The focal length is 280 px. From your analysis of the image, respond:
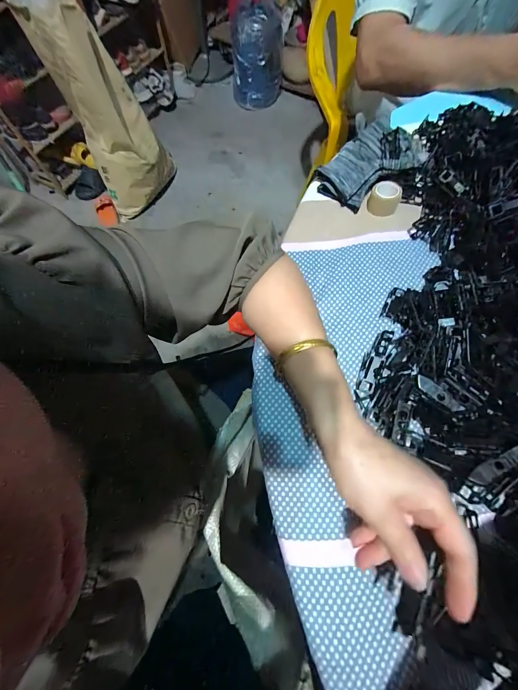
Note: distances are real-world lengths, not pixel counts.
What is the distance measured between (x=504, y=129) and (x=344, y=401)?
0.377 m

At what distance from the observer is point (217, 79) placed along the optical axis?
77.21 inches

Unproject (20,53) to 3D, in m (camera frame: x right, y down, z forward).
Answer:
(-0.996, -1.219, 1.121)

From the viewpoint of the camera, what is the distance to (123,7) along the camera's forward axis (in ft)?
4.494

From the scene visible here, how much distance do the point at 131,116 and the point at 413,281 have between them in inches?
59.16

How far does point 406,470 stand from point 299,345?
116mm

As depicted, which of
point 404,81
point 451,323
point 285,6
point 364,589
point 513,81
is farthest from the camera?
point 285,6

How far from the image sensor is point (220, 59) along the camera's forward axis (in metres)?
1.994

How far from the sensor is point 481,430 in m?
0.253

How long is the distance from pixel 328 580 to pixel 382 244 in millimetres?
355

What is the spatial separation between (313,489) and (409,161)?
41.1cm

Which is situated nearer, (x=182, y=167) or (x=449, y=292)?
(x=449, y=292)

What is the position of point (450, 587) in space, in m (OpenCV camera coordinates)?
(0.118, 0.149, 0.179)

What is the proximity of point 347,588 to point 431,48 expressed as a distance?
29.45 inches

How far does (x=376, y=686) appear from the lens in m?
0.217

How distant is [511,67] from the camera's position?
0.425m

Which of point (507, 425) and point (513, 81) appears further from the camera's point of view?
point (513, 81)

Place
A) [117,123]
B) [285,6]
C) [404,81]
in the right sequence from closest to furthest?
[404,81]
[117,123]
[285,6]

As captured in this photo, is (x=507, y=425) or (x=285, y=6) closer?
(x=507, y=425)

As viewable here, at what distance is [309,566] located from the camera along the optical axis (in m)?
0.244

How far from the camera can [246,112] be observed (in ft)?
5.893

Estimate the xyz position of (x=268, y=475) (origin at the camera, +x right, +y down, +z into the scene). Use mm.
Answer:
(9, 121, 268)

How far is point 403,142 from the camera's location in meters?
0.351
